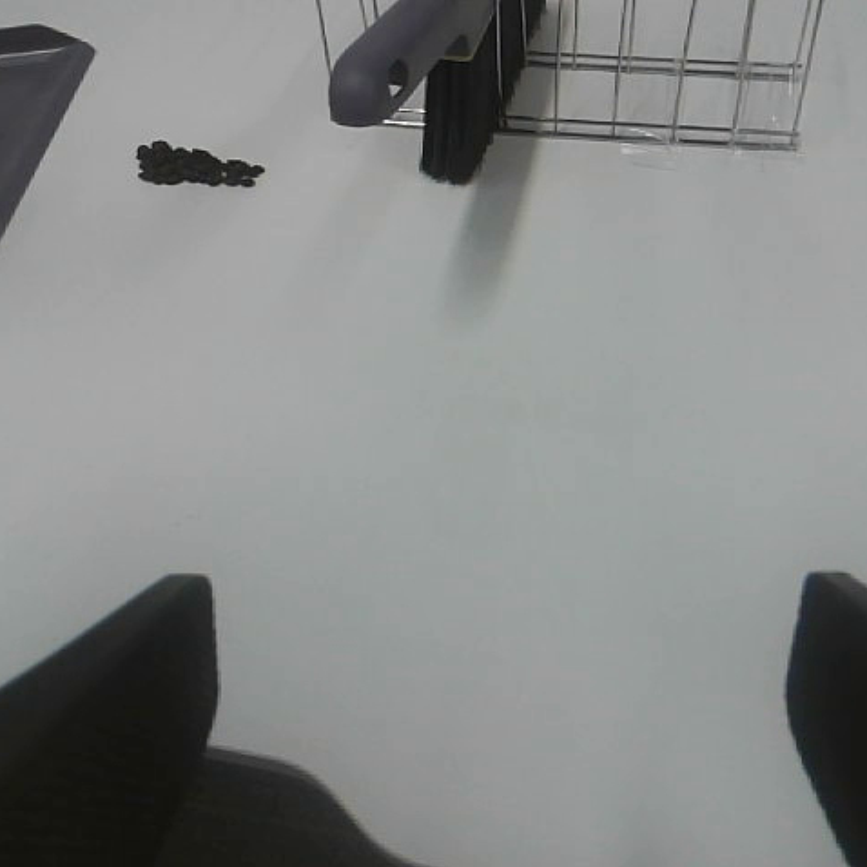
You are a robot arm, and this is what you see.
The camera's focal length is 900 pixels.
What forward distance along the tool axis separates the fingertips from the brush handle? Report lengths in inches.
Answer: 12.2 inches.
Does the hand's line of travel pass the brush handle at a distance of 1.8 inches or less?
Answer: Nope.
